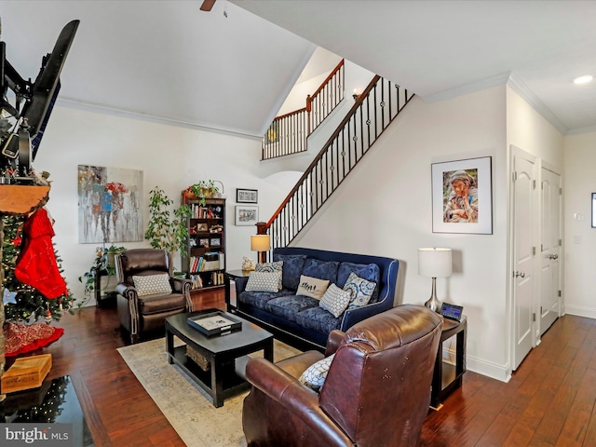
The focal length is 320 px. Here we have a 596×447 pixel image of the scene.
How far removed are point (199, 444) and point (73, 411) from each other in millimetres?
776

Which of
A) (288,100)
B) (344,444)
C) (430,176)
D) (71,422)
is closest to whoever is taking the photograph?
(344,444)

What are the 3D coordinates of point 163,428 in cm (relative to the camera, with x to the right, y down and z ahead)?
(-93, 142, 224)

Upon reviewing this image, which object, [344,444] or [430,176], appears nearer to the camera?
[344,444]

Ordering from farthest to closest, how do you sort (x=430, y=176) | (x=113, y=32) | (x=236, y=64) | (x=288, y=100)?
(x=288, y=100) → (x=236, y=64) → (x=113, y=32) → (x=430, y=176)

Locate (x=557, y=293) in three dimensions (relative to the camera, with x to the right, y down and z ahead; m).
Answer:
(3.60, 0.98, 4.51)

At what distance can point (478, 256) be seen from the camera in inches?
120

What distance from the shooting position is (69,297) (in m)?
3.43

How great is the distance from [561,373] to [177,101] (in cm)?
640

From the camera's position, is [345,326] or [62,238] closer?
[345,326]

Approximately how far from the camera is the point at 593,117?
4055mm

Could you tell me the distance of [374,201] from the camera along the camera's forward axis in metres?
3.90

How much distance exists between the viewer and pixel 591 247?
4.54 m

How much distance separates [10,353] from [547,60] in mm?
5318

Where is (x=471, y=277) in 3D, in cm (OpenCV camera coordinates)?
(165, 52, 309)

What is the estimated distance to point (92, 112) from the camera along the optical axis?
5258 millimetres

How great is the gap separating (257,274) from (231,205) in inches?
117

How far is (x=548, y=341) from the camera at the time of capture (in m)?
3.77

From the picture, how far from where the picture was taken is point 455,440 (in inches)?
83.7

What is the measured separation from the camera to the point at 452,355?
10.4 ft

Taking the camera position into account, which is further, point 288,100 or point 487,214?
point 288,100

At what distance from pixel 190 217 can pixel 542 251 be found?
5407mm

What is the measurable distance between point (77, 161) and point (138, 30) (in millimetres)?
2215
